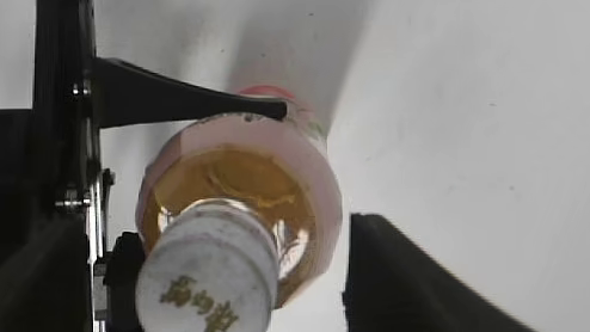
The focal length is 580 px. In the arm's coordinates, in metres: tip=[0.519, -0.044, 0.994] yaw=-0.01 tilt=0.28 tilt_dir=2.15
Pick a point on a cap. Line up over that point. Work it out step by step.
Cap: pixel (206, 283)
Where the gripper would land: (217, 260)
Offset right in the picture ≈ -0.001 m
Offset up in the picture ≈ -0.003 m
Picture right, in the arm's axes = (cos(yaw), sin(yaw)) = (cos(-0.01), sin(-0.01)) = (1.000, -0.010)
Picture up, in the arm's axes = (-sin(yaw), cos(yaw)) = (0.010, 1.000)
Move = offset right × picture right + offset up × picture up = -0.001 × (1.000, -0.010) + (-0.003) × (0.010, 1.000) = (-0.001, -0.003) m
Target = tip + move = (0.519, -0.044) + (-0.001, -0.003) = (0.518, -0.047) m
Length of the move = √((-0.001)² + (-0.003)²) = 0.003 m
Lined up before moving (within 0.02 m)? 0.003 < 0.02, so yes
